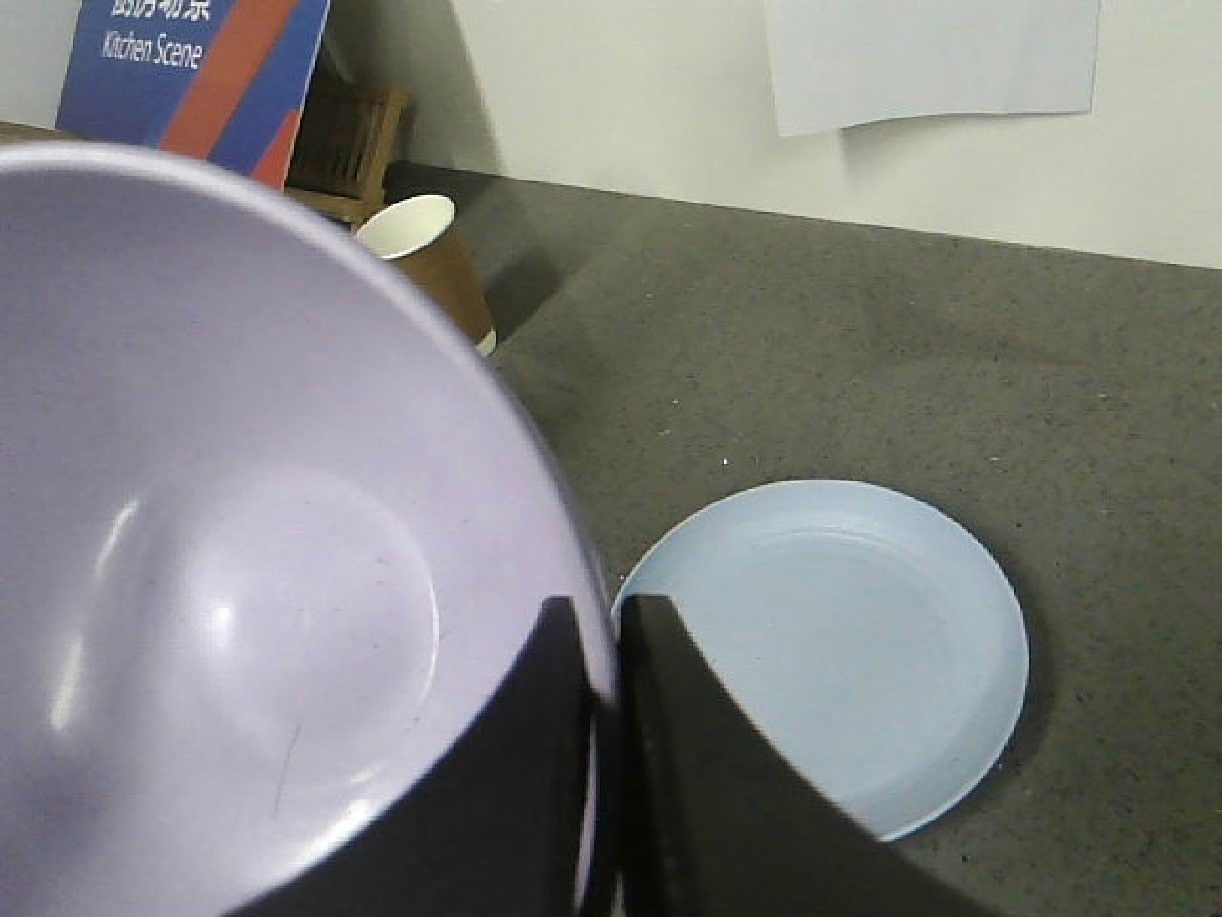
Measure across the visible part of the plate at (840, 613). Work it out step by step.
Real span ≈ 21.3 cm
Opposite edges: (718, 503), (997, 755)
Span in pixels = √((997 − 718)² + (755 − 503)²) = 376 px
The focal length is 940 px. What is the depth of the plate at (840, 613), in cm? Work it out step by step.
Distance from the camera = focal length × real span ÷ span in pixels = 940 × 21.3 ÷ 376 = 53.2 cm
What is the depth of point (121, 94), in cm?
106.3
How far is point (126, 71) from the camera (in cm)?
105.9
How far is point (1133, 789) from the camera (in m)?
0.429
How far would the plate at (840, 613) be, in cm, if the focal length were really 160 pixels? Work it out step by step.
Distance from the camera = focal length × real span ÷ span in pixels = 160 × 21.3 ÷ 376 = 9.1 cm
